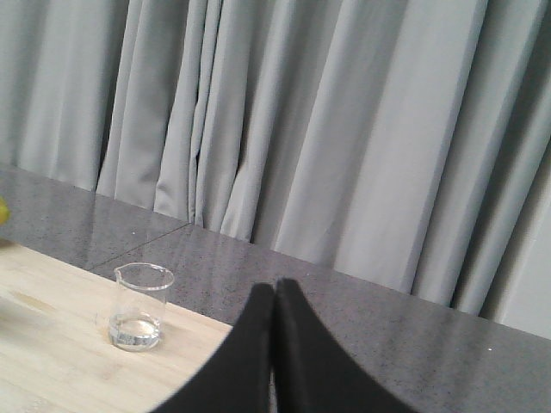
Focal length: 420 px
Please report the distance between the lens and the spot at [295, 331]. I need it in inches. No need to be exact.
About 3 in.

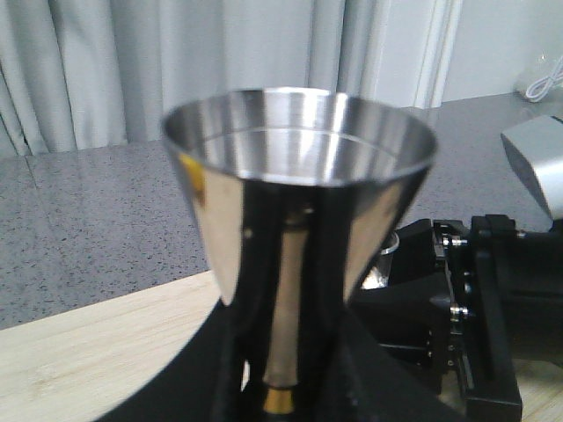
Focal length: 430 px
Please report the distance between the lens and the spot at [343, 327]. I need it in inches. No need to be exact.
About 3 in.

